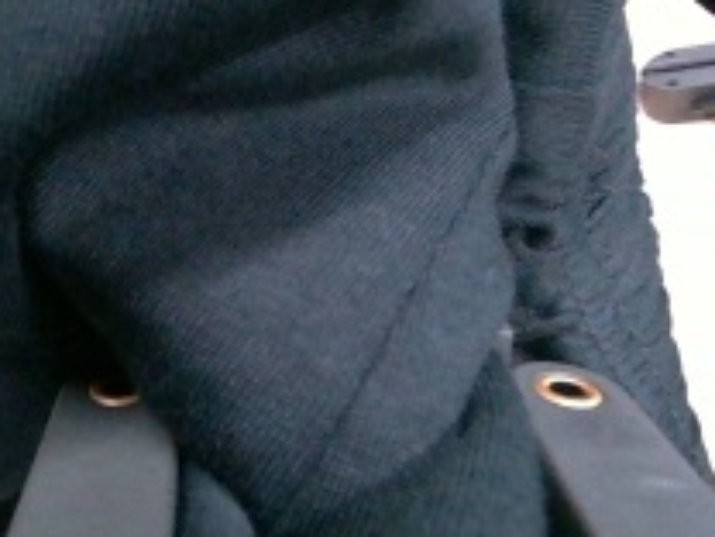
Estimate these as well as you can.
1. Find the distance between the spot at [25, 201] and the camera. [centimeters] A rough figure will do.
The depth is 7 cm.
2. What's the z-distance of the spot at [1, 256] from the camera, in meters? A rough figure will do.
I'd say 0.07 m.
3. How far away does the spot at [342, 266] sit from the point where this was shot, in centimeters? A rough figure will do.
7 cm or so.
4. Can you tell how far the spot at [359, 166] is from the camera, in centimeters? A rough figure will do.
8 cm, roughly.
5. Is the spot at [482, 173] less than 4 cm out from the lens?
No
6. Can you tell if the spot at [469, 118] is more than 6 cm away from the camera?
Yes
